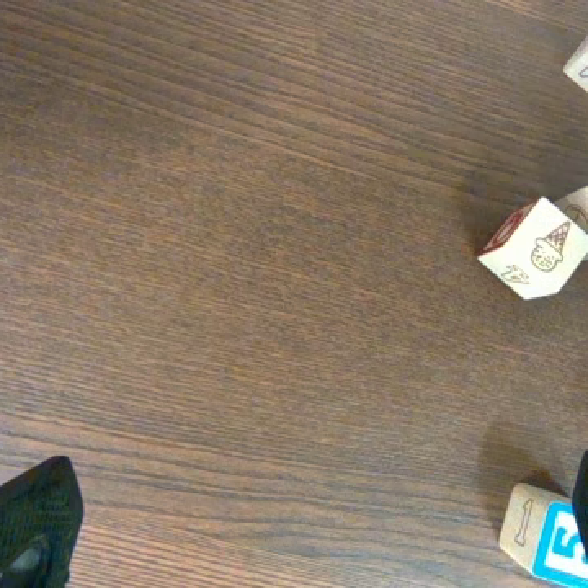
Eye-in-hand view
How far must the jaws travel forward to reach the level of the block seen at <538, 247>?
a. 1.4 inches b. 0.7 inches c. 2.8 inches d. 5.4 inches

d

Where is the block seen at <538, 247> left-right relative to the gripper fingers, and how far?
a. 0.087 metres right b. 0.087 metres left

a

